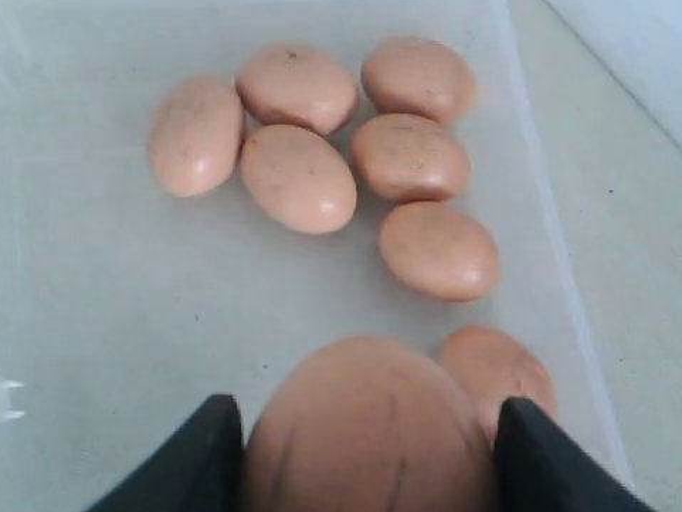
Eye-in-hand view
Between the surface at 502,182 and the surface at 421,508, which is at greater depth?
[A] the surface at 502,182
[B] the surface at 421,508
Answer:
A
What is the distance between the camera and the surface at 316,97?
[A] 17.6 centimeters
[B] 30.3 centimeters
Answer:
B
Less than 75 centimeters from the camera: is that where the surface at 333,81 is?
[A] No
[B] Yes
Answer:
B
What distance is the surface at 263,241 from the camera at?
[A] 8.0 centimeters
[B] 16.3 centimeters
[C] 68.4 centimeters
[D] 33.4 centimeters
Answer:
D
